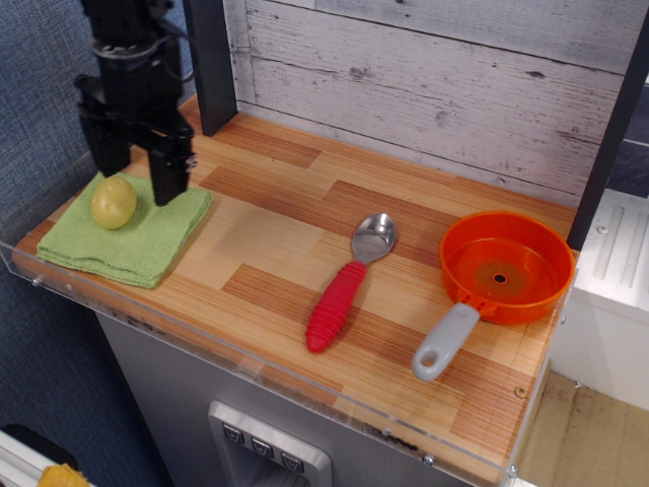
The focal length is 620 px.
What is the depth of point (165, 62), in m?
0.391
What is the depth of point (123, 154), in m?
0.454
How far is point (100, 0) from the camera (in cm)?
34.5
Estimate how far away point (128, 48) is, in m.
0.362
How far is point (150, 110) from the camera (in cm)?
39.8
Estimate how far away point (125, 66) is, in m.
0.367
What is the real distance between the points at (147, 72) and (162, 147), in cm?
4.7
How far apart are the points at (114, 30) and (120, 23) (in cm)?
0.7
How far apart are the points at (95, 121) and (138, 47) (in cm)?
7.8
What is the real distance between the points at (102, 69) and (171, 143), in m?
0.060
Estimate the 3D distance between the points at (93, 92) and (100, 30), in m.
0.059
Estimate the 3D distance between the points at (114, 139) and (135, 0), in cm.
12.0
